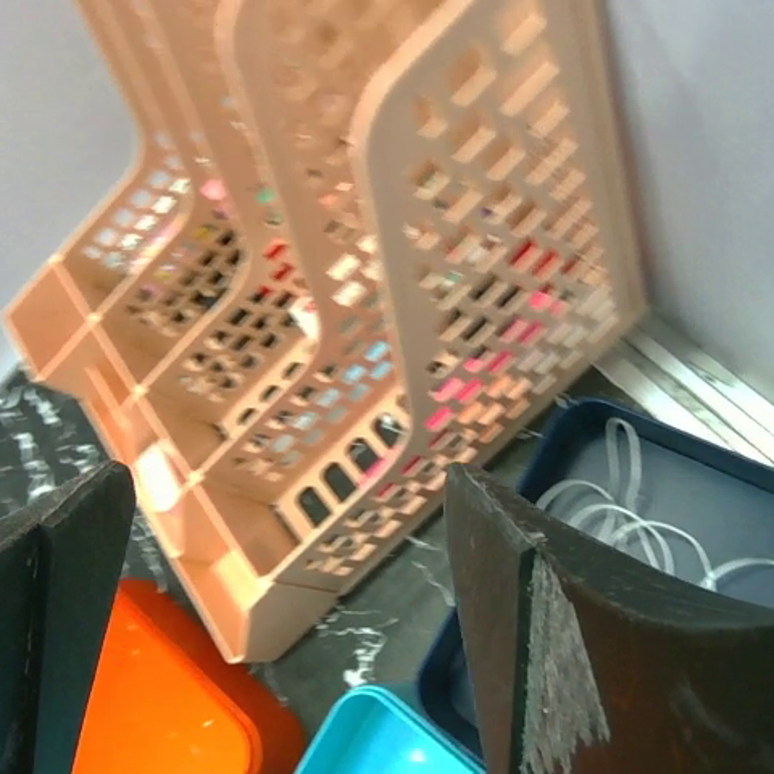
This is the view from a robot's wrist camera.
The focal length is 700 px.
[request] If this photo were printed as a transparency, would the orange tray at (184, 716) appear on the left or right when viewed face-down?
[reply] Right
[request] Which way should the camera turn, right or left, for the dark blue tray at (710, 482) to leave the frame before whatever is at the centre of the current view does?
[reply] Left
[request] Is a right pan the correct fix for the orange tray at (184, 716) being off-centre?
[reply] No
